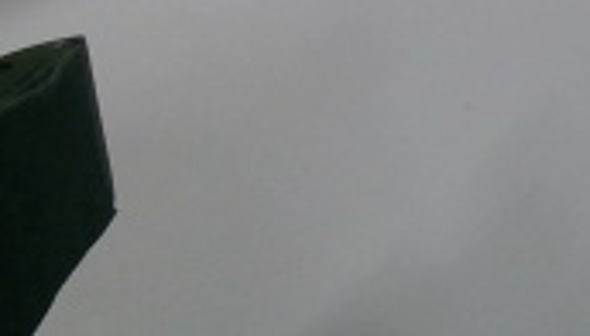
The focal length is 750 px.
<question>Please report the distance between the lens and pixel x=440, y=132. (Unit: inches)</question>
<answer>6.9in</answer>
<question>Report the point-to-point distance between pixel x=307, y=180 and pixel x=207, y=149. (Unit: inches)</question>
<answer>1.0in</answer>
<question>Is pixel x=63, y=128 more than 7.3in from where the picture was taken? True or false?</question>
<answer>false</answer>
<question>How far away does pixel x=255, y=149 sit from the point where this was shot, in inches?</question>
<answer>7.0in</answer>
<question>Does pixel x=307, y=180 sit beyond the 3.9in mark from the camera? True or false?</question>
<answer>true</answer>
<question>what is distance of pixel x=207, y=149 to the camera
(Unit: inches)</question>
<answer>7.0in</answer>
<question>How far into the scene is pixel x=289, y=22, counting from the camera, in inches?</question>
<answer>7.8in</answer>
